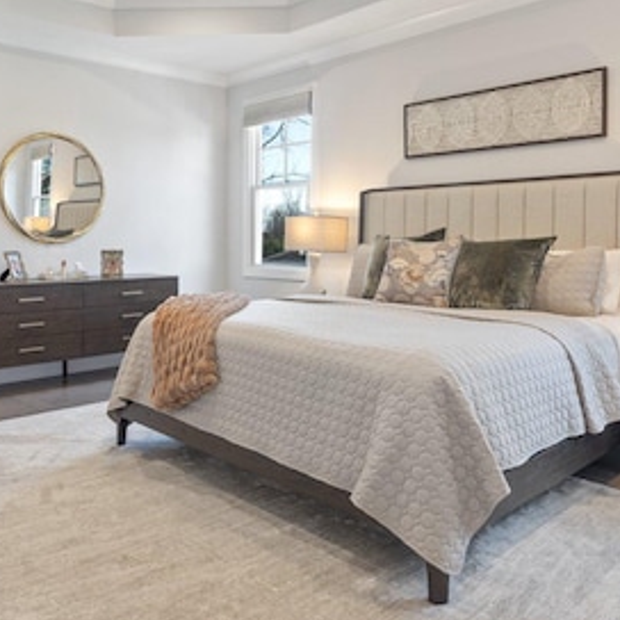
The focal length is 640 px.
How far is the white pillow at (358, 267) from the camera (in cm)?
425.8
